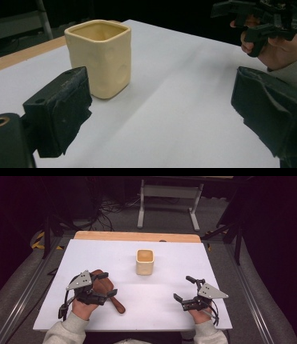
**Question:** Depth estimate for the spot at (235, 58), please.
A. 46 cm B. 89 cm
**Answer:** A.

**Question:** The spot at (135, 89) nearer to the lens than the spot at (91, 121)?
A. No B. Yes
**Answer:** A.

**Question:** Quick one: depth of the spot at (95, 10)?
A. 152 cm B. 243 cm
**Answer:** A.

